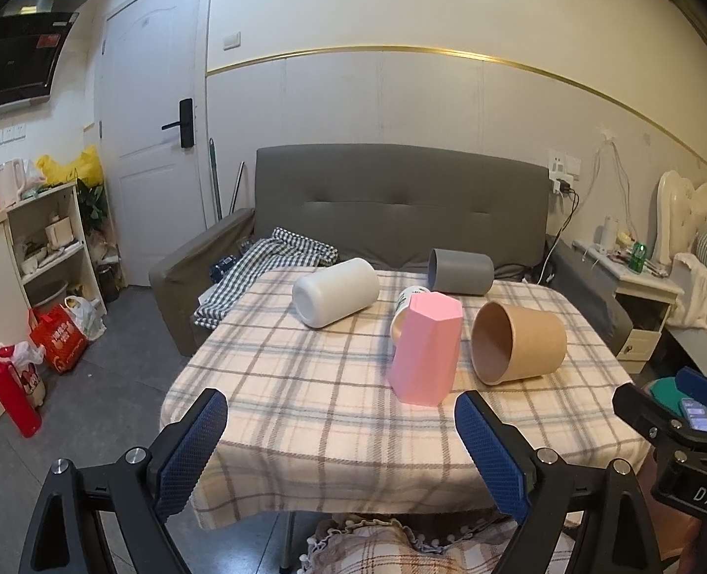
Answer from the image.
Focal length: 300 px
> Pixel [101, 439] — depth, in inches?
25.4in
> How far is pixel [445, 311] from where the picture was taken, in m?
0.251m
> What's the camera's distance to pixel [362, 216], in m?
1.099m
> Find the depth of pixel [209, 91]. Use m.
1.075m
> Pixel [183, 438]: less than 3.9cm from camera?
nope
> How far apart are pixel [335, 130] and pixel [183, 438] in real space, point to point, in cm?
123.4cm
